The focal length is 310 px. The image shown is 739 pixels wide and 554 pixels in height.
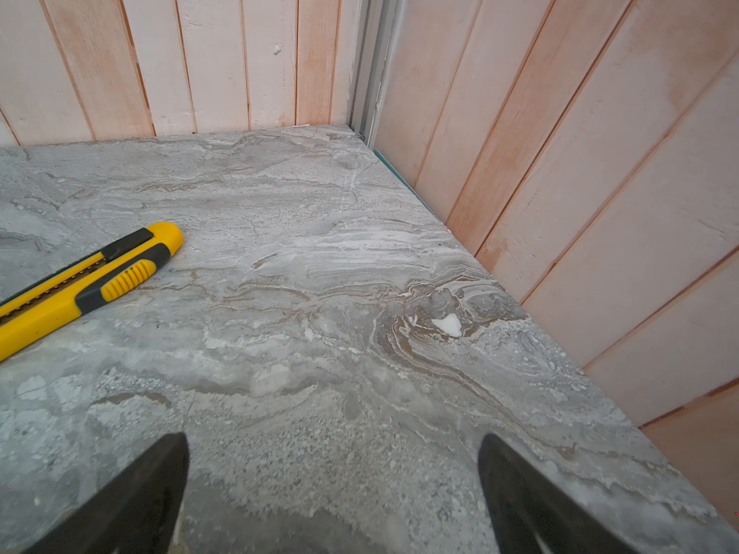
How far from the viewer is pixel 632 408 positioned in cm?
24.4

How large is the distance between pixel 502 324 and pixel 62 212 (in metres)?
0.370

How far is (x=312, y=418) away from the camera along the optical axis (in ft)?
0.567

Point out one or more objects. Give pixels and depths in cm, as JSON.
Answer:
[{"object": "yellow-and-black utility knife", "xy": [51, 298], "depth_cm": 16.0}]

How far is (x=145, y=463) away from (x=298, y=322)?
5.80 inches

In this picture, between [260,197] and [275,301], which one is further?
[260,197]

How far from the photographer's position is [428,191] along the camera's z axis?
386mm

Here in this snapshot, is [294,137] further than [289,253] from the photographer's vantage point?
Yes

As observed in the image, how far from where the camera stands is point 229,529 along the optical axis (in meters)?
0.132

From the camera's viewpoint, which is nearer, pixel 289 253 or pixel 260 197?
pixel 289 253

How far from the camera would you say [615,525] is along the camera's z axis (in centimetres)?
17.7

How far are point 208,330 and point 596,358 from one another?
285 mm

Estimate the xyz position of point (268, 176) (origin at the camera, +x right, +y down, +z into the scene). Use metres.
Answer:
(-0.113, -0.103, 0.327)

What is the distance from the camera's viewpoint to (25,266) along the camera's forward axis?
189mm

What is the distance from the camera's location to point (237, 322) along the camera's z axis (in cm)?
20.1

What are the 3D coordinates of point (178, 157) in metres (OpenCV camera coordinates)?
(-0.214, -0.125, 0.321)

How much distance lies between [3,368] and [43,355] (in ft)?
0.057

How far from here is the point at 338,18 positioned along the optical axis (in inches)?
14.50
